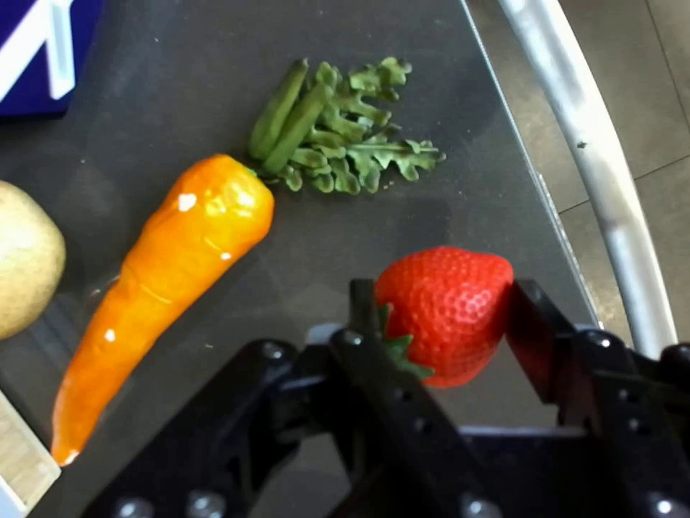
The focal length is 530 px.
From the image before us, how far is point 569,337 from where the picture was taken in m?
0.129

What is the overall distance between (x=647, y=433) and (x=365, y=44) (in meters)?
0.171

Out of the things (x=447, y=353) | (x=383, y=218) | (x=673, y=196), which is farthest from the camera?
(x=673, y=196)

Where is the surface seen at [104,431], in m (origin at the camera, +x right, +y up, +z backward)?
(-0.126, -0.091, -0.279)

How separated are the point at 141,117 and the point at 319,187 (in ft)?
0.275

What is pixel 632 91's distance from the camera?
96.2 centimetres

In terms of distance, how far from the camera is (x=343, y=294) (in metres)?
0.241

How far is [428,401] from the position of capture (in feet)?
0.311

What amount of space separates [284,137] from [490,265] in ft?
0.305

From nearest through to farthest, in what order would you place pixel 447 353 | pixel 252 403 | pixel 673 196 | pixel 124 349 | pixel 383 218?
1. pixel 252 403
2. pixel 447 353
3. pixel 124 349
4. pixel 383 218
5. pixel 673 196

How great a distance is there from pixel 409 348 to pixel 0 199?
168 millimetres

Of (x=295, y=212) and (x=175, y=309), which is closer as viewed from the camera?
(x=175, y=309)

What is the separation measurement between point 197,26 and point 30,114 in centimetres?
7.1

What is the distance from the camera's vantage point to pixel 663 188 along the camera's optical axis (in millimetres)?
1006

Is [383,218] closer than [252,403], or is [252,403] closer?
[252,403]

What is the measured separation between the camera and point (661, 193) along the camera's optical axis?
100.9 cm

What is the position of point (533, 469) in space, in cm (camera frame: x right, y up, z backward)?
(3.1, -3.5, -8.7)

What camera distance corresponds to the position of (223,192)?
0.645ft

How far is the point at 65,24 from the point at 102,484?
9.13 inches

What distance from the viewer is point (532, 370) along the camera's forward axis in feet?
0.488

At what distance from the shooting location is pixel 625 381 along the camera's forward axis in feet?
0.331

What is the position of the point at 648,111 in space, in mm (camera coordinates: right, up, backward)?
(561, 273, -969)

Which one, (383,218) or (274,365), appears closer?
(274,365)
